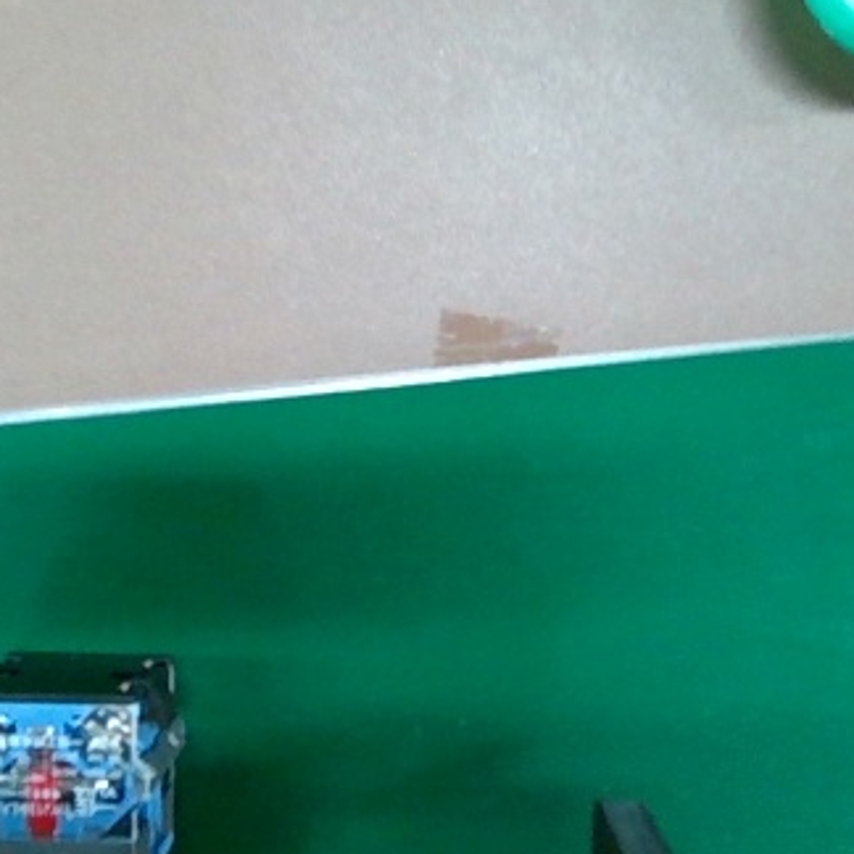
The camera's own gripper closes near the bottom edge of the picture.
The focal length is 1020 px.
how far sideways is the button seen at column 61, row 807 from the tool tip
1.4 inches left
